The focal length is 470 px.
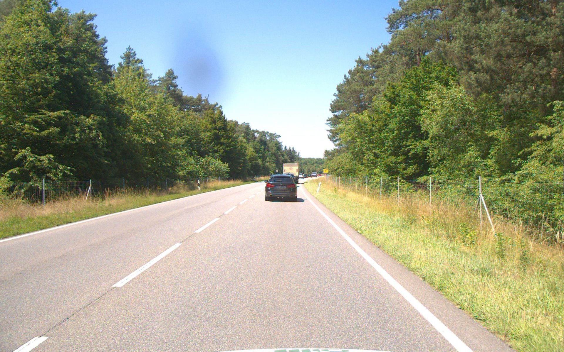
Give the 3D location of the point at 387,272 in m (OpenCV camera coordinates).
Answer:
(1.59, 1.50, 7.54)

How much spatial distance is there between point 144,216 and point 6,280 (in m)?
10.2

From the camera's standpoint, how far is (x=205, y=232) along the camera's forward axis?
12.2m

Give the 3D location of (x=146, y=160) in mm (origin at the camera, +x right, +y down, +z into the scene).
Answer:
(-11468, -994, 38744)

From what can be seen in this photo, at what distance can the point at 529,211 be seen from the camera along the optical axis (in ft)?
45.6

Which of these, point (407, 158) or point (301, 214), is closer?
point (301, 214)

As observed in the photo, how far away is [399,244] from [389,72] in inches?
1643

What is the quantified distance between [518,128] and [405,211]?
39.1 ft

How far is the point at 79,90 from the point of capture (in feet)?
99.6

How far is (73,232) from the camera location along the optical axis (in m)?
12.1

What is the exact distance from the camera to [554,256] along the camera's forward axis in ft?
25.1

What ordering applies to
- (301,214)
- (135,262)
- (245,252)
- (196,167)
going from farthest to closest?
(196,167) → (301,214) → (245,252) → (135,262)

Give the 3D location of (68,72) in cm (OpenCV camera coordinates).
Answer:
(-1307, -578, 2841)

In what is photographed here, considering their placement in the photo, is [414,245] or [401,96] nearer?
[414,245]

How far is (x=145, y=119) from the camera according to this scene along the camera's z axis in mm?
37983

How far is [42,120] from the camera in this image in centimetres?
2549

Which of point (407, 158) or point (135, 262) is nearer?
point (135, 262)

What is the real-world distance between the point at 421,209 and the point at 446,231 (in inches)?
88.5

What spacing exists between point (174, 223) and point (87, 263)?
6.61m

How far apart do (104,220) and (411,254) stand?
10.4 metres

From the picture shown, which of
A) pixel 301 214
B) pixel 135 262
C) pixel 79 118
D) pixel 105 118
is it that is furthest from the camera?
pixel 105 118

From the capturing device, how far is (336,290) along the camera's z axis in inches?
251

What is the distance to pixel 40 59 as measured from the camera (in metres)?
26.8
